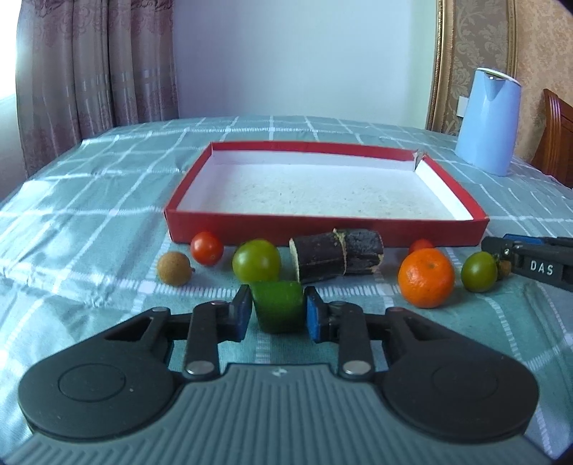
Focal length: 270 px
If a sheet were pulled sideways across the picture so it covered the green fruit seen at (480, 267) before the red tomato seen at (207, 249), which side would it come from, right or left? Right.
Cutting a taut straight cable from the camera to each object, which object, the light blue kettle or the green fruit seen at (480, 267), gets the longer cable? The light blue kettle.
Which half of the photo should I crop off to remove the green fruit seen at (480, 267), right or left? Right.
With pixel columns counted from the left edge, is the light blue kettle's column minus the centre column positive or negative? Positive.
Towing the light blue kettle and the green fruit seen at (480, 267) away from the lens together, is the green fruit seen at (480, 267) the trailing one? Yes.
After a horizontal flip of the picture, which one should I tell a viewer is the leftmost, the green tomato seen at (257, 259) or the light blue kettle? The light blue kettle.
